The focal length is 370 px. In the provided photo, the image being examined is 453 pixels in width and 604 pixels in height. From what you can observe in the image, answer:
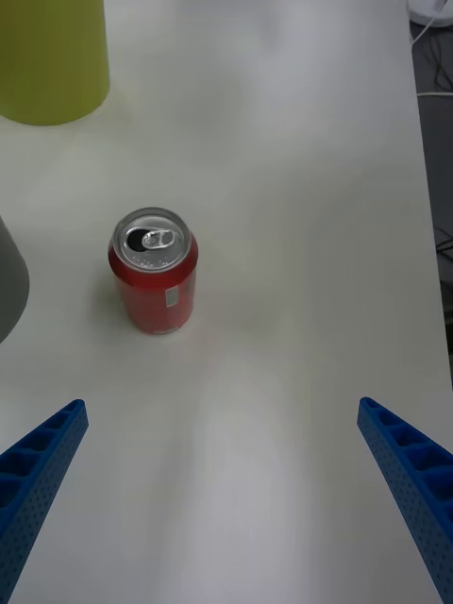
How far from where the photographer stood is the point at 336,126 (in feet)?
1.681

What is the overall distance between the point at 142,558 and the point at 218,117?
498 millimetres

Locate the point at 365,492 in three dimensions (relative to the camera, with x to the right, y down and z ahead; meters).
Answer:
(0.126, 0.169, 0.330)

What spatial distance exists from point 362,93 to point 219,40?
0.232 metres

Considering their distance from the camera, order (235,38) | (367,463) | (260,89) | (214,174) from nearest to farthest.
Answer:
(367,463) < (214,174) < (260,89) < (235,38)

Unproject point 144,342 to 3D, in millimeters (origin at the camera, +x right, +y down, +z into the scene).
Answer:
(-78, 37, 361)

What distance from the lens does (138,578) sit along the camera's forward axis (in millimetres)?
286

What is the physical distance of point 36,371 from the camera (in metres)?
0.338

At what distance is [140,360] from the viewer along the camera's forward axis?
353 mm

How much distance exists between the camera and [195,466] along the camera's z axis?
1.057 ft

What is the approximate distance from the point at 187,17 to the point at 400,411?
24.98 inches

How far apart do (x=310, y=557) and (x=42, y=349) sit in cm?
29.7

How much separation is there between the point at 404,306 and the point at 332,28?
493 mm

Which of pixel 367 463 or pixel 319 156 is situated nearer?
pixel 367 463

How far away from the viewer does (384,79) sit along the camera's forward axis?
1.859 feet

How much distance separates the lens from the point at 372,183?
47.9 centimetres

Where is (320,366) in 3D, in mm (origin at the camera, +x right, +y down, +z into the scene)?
(96, 63, 372)

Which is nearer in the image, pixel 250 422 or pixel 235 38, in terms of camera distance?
pixel 250 422

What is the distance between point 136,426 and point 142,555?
0.099 m

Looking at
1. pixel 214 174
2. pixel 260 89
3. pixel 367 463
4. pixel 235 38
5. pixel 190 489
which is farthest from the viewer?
pixel 235 38

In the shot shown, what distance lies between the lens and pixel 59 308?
14.34 inches

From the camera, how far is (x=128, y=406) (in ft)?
1.100

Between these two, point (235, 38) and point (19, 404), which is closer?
point (19, 404)
